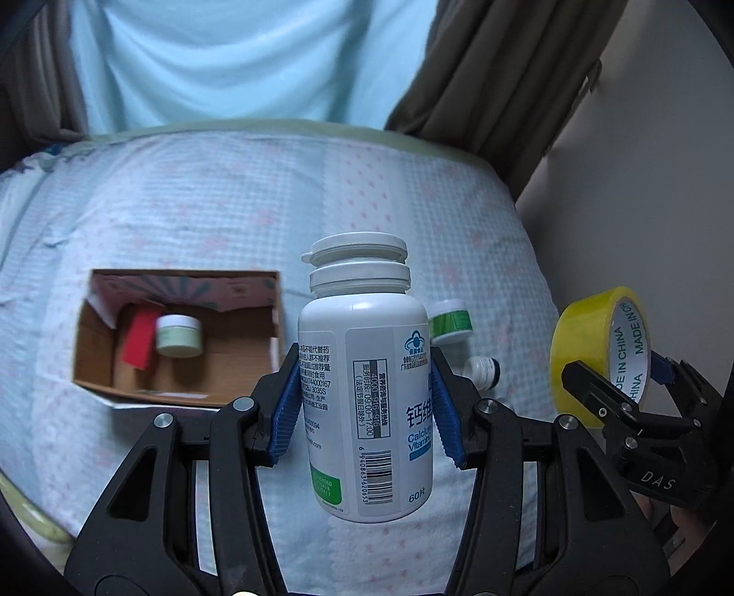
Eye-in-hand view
> For the surface at [289, 295] and the open cardboard box at [237, 348], which is farther from the camera?
My answer is the surface at [289, 295].
> Find the depth of the white calcium pill bottle at [367, 394]. Give it in metres.
0.079 metres from the camera.
> Which is the closer of the two, the surface at [194, 96] or the surface at [240, 319]?
It looks like the surface at [240, 319] is nearer.
> From the white calcium pill bottle at [367, 394], how far is the open cardboard box at [237, 348] (metres)?
I get 0.350 metres.
